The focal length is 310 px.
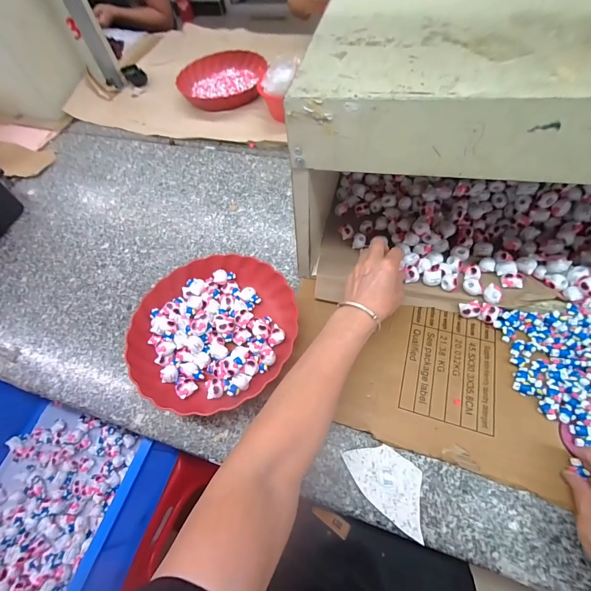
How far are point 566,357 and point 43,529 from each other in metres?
0.91

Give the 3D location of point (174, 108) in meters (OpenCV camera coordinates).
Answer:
(-0.314, -0.486, 0.815)

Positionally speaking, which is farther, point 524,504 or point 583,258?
point 583,258

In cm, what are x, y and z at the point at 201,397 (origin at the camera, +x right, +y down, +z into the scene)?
(-12.9, 14.0, 42.9)

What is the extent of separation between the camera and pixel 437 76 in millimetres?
272

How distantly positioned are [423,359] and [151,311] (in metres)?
0.41

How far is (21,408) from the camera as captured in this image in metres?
0.69

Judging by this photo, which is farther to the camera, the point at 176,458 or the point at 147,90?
the point at 147,90

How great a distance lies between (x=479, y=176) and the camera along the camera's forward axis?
296mm

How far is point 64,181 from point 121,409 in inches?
23.25

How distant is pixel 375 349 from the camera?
17.49 inches

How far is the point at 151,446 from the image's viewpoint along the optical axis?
0.53 metres

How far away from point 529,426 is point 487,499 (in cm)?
10.0

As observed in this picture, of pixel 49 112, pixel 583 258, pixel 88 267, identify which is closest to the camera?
pixel 583 258

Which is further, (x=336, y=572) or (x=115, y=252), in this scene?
(x=115, y=252)

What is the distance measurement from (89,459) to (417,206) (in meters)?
0.80

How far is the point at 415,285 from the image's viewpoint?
0.47 metres

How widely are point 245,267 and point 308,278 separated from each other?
10.4 cm

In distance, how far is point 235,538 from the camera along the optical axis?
226 mm

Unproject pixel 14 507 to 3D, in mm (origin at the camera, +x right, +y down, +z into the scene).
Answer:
(-548, 413, 611)

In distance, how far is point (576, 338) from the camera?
399 mm

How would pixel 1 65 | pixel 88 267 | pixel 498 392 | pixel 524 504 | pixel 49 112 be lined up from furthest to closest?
pixel 49 112, pixel 1 65, pixel 88 267, pixel 498 392, pixel 524 504

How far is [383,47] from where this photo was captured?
0.31 m
